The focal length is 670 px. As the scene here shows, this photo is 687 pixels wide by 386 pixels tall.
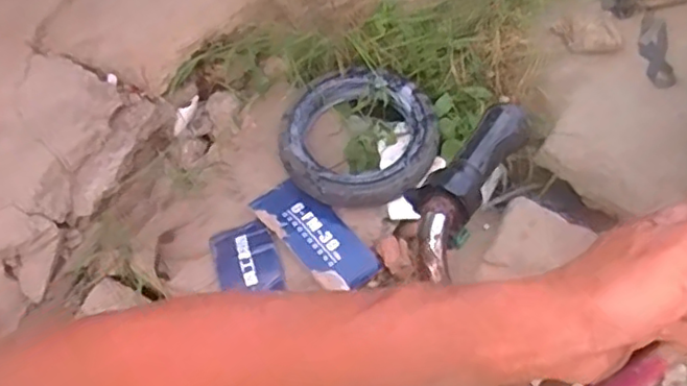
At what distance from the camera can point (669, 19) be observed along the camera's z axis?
5.402 ft

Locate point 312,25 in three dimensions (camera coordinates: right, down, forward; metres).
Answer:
(-0.078, -0.425, 1.697)

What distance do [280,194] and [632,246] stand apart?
1.266m

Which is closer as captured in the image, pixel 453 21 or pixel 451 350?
pixel 451 350

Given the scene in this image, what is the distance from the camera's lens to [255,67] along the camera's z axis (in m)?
1.766

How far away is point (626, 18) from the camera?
167.2cm

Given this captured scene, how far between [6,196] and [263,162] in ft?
1.887

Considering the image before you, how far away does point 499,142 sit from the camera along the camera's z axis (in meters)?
0.553

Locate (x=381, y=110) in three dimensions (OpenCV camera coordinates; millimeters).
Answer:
(96, -209, 1683)

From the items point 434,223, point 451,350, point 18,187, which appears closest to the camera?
point 451,350

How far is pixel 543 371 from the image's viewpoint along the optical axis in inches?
13.24

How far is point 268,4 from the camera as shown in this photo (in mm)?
1675

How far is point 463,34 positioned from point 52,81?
1.000 metres

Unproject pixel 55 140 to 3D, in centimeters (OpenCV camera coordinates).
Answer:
(-64.1, -11.8, 149.1)

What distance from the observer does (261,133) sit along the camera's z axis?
1.666 metres

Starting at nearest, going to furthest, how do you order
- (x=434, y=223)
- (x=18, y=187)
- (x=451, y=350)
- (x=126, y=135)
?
1. (x=451, y=350)
2. (x=434, y=223)
3. (x=18, y=187)
4. (x=126, y=135)

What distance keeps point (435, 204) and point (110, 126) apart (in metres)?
1.249

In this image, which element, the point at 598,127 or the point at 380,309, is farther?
the point at 598,127

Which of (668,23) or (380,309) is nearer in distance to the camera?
(380,309)

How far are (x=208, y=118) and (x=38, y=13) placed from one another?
0.480 meters

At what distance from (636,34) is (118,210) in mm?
1346

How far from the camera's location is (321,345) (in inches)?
12.85

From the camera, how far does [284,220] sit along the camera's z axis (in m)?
1.548
